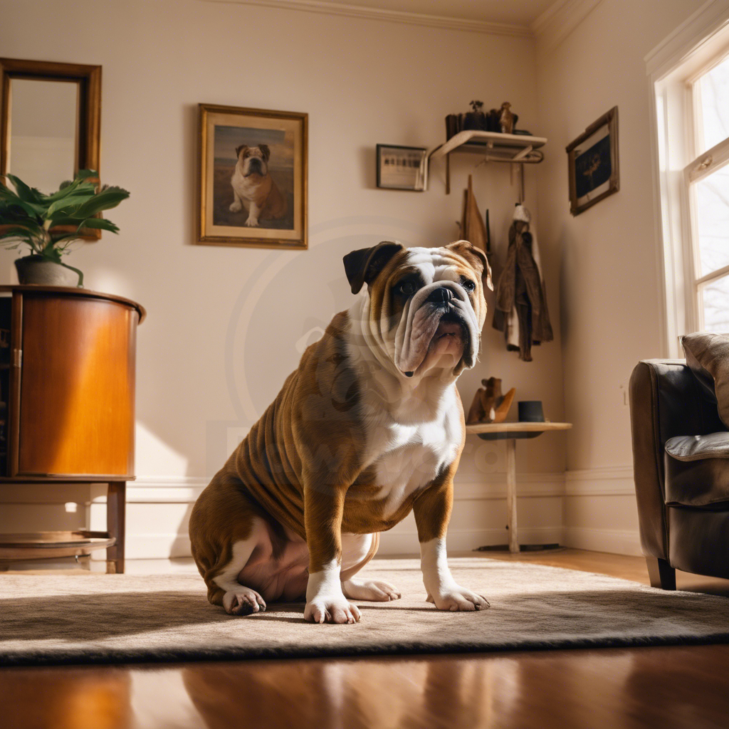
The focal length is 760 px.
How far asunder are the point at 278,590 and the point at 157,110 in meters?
3.06

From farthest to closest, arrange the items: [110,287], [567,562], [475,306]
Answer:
[110,287]
[567,562]
[475,306]

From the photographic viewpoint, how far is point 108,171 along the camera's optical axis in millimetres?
3969

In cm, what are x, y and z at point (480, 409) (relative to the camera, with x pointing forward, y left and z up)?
(400, -61, -24)

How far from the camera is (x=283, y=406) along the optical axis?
5.90 ft

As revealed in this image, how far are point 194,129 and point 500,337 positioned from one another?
2026 millimetres

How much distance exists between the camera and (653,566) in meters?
2.11

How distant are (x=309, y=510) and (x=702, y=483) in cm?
98

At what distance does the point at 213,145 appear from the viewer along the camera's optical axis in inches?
160

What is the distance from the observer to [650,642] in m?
1.27

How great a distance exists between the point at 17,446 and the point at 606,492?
270 centimetres

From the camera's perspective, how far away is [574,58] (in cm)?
417

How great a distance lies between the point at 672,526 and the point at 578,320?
226 cm

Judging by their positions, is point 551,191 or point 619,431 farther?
point 551,191

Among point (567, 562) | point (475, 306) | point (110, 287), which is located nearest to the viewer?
point (475, 306)

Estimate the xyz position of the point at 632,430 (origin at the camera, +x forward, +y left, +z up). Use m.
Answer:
(2.13, -0.75, -0.18)

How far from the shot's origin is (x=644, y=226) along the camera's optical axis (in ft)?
11.4

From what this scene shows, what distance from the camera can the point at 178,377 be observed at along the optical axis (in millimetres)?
3912

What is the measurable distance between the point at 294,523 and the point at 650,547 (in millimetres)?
1025

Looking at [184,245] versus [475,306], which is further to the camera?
[184,245]

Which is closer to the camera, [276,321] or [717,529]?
[717,529]

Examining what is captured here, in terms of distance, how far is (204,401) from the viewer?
392 centimetres

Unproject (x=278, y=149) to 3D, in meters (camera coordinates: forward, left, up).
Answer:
(4.14, 0.47, 1.17)
